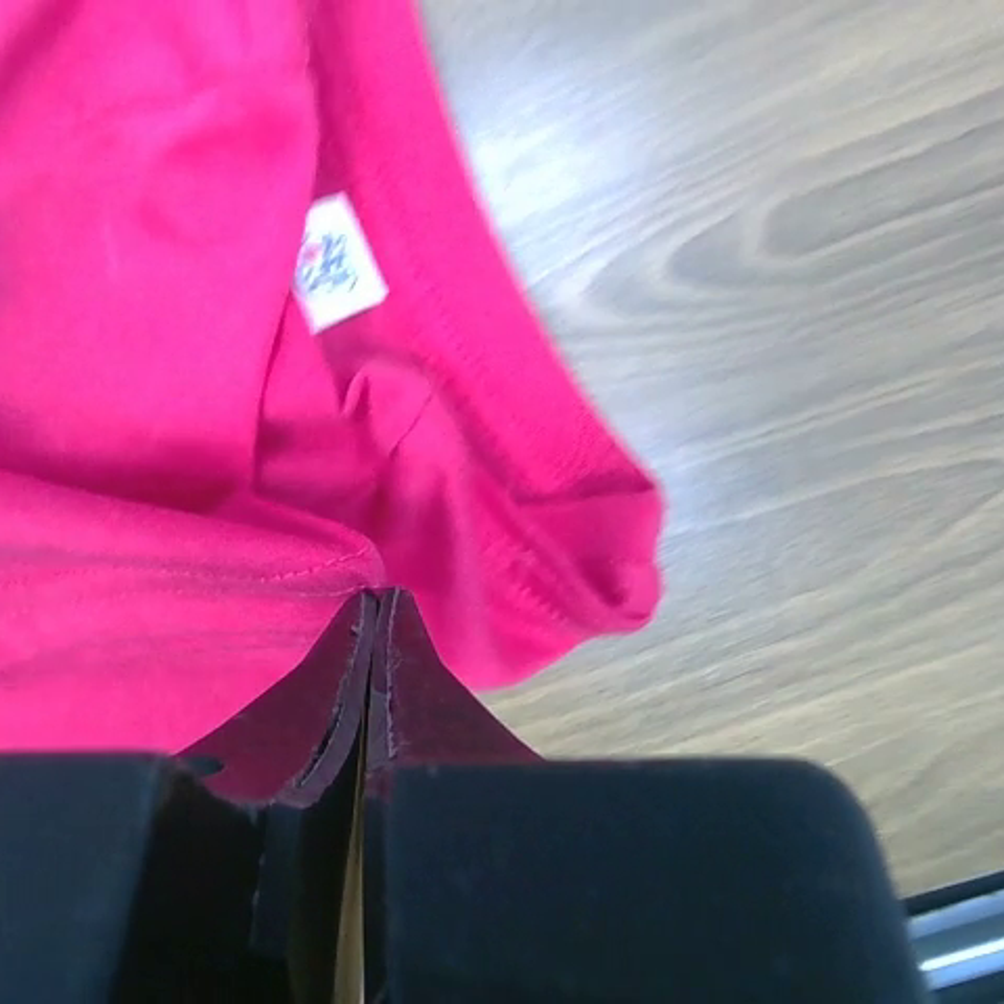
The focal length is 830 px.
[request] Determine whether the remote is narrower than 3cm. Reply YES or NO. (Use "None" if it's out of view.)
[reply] None
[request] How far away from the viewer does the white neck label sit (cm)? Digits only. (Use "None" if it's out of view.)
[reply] 18.9
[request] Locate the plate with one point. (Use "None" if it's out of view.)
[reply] None
